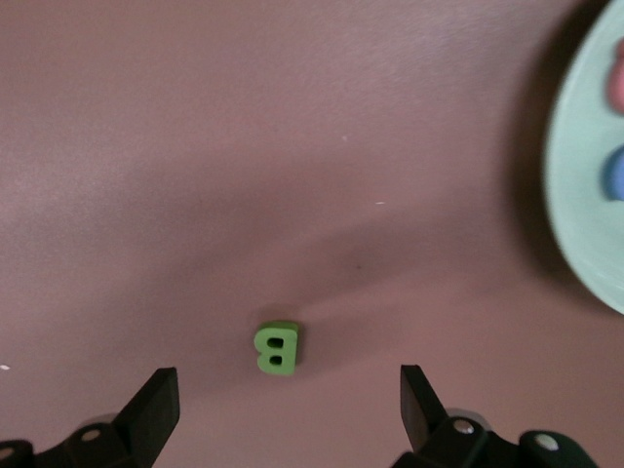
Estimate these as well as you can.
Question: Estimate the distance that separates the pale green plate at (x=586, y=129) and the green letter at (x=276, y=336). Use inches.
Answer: 7.7 in

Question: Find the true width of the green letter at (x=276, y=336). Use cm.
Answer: 2.4 cm

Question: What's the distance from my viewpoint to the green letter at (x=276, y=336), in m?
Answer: 0.216 m

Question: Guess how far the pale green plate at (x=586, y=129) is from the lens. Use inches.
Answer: 7.4 in

